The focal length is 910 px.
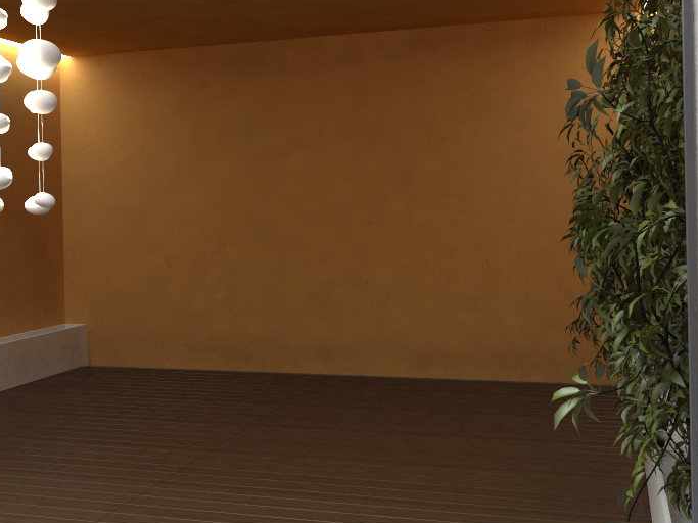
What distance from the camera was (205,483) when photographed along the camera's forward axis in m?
4.91

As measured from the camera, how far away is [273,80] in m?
8.09

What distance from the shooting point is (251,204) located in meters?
8.22

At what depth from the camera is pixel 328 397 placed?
23.1ft

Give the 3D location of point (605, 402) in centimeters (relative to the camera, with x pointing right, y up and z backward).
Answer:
(187, -103, -674)

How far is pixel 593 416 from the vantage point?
6.86 ft

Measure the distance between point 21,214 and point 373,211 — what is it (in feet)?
10.5

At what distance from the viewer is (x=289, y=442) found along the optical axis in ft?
18.8

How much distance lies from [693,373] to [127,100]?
742cm

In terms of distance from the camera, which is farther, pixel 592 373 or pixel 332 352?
pixel 332 352

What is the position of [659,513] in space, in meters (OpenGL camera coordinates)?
(1.17, -0.94, -3.50)

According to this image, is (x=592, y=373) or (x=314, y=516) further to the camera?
(x=592, y=373)

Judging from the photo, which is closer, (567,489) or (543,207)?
(567,489)

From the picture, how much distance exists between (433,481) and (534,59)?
397 centimetres

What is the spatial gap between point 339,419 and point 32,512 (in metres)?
2.39

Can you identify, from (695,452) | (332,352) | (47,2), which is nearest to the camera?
(695,452)

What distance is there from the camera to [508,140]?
7.55 m

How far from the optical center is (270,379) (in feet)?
25.7

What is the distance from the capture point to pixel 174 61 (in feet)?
27.4

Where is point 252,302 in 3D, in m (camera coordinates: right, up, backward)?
(-0.88, -0.38, -8.27)

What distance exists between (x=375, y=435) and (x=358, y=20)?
340 cm

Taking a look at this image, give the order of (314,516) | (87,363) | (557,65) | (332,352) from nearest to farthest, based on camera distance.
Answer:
(314,516)
(557,65)
(332,352)
(87,363)

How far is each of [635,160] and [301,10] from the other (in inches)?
196
